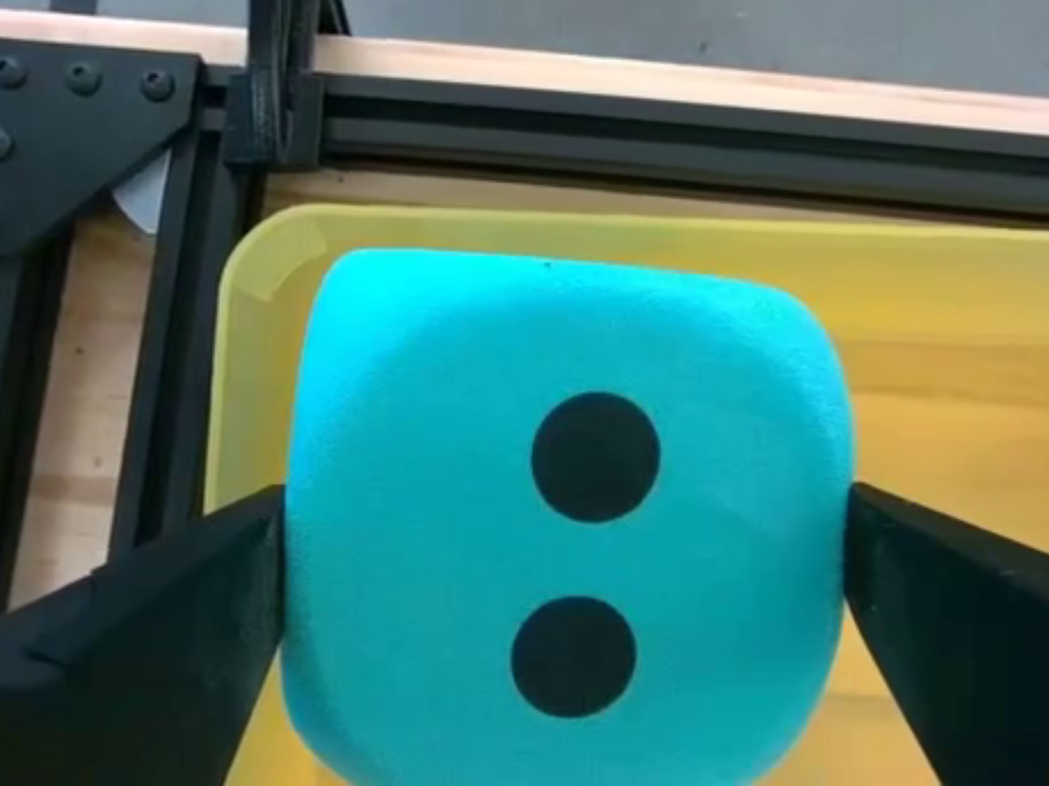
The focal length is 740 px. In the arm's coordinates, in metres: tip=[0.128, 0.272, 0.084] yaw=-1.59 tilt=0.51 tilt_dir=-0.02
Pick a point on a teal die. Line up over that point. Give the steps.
Teal die: at (563, 512)
Going straight down, the gripper lands at: (570, 510)
Gap right in the picture ≈ -0.002 m
Gap up in the picture ≈ 0.000 m
Picture right, in the arm's axes = (cos(yaw), sin(yaw)) = (cos(-1.59), sin(-1.59)) = (-0.019, -1.000)
Picture up, in the arm's axes = (-sin(yaw), cos(yaw)) = (1.000, -0.019)
Move = gap right × picture right + gap up × picture up = -0.002 × (-0.019, -1.000) + 0.000 × (1.000, -0.019) = (0.000, 0.002) m
Goal = tip + move = (0.128, 0.272) + (0.000, 0.002) = (0.128, 0.274) m
Distance to move = √(0.000² + 0.002²) = 0.002 m
Lined up before moving (within 0.02 m)? 0.002 < 0.02, so yes
